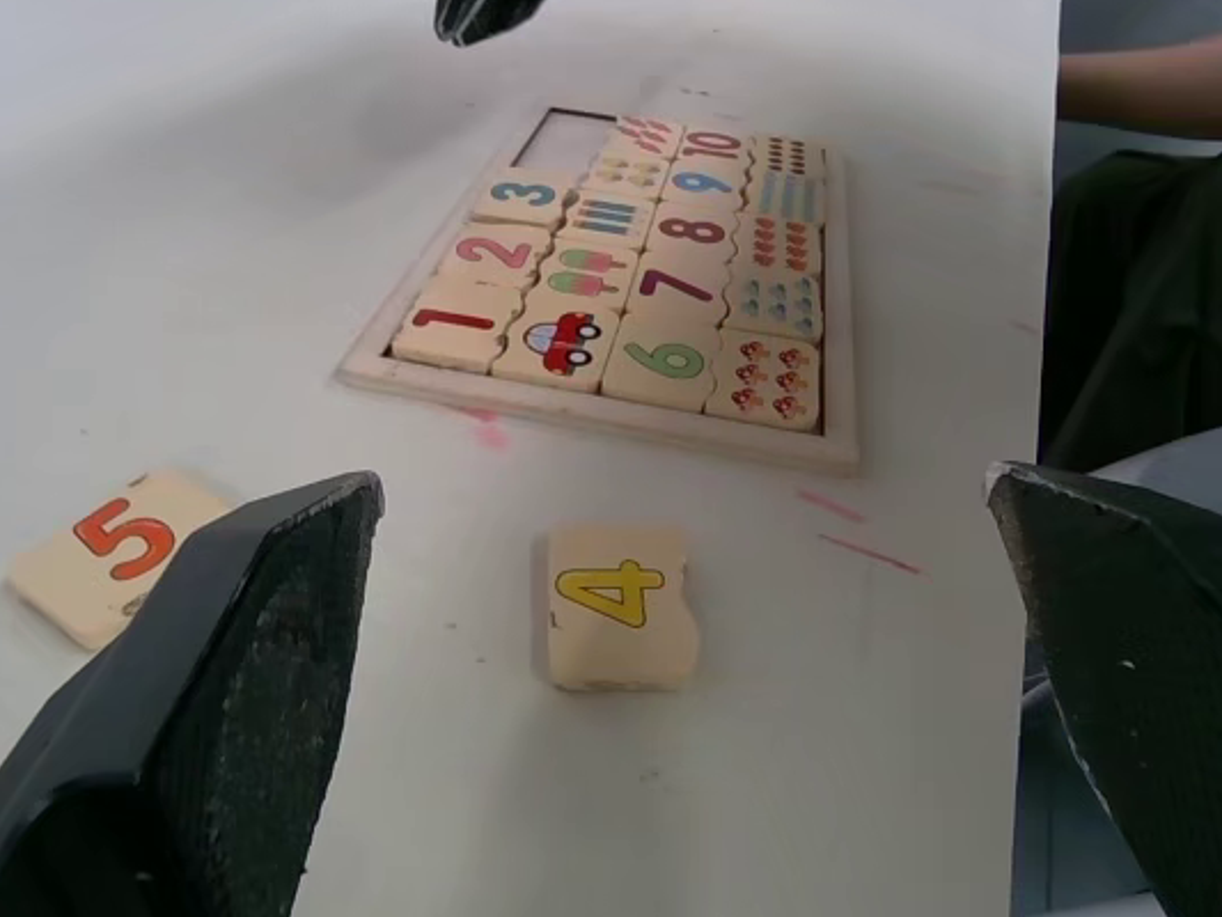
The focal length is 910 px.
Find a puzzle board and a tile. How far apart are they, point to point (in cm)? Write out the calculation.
Puzzle board: pixel (645, 285), depth ≈ 26.2 cm
Tile: pixel (95, 571), depth ≈ 16.8 cm
Difference in the image plane ≈ 12.6 cm
Depth difference = 26.2 − 16.8 = 9.4 cm
Total distance = √(difference in the image plane² + depth difference²) = √(12.6² + 9.4²) = 15.7 cm
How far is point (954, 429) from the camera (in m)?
0.232
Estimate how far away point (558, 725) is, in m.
0.157
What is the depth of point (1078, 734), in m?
0.085
